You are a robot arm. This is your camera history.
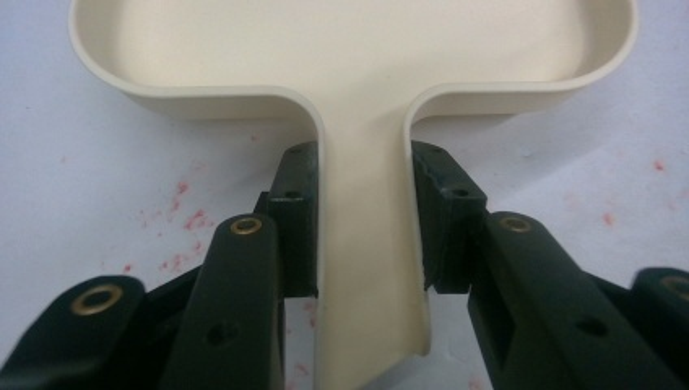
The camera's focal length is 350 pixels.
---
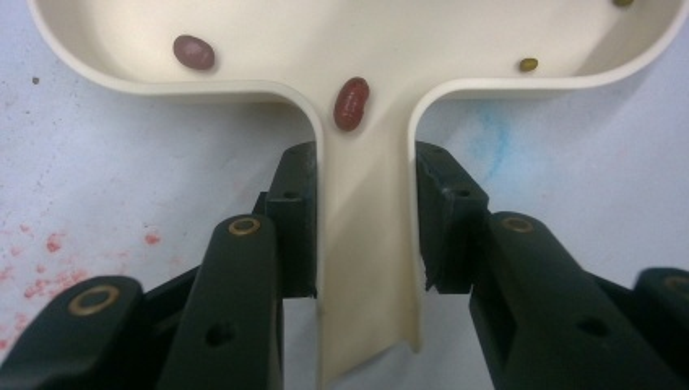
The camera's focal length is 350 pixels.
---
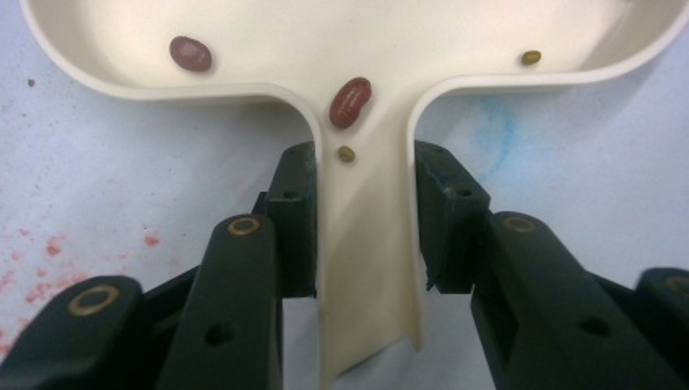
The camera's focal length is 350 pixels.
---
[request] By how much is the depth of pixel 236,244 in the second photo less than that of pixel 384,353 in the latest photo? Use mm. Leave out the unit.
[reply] 39
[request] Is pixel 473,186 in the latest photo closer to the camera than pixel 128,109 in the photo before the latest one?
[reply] Yes.
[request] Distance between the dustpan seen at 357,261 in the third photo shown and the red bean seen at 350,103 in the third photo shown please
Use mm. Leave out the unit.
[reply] 44
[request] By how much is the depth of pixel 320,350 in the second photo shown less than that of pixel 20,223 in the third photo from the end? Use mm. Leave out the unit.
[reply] 38
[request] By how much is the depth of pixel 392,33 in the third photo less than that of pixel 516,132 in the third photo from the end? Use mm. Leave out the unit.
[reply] 31
